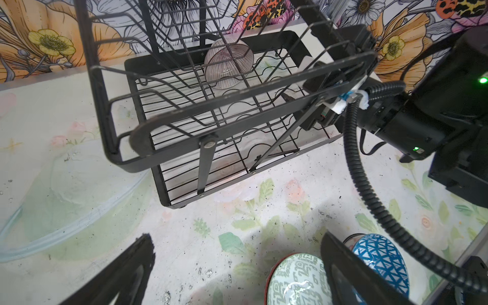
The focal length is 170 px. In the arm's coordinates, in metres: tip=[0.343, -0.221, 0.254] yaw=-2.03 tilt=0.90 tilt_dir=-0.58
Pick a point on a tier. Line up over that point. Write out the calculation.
Tier: at (207, 144)
Spot straight below the gripper: (216, 234)
Gap right in the picture ≈ -0.019 m
Gap up in the picture ≈ 0.058 m
Picture right, in the arm's axes = (cos(yaw), sin(yaw)) = (cos(-2.03), sin(-2.03)) = (-0.443, -0.896)
Picture up, in the arm's axes = (-sin(yaw), cos(yaw)) = (0.896, -0.443)
Move = gap right * picture right + gap up * picture up = -0.019 * (-0.443, -0.896) + 0.058 * (0.896, -0.443) = (0.060, -0.009) m
Target = tip + move = (0.343, -0.221) + (0.060, -0.009) = (0.403, -0.230) m
Length of the move = sqrt(0.060^2 + (-0.009)^2) = 0.061 m
Already lined up (within 0.02 m)? 0.061 >= 0.02, so no
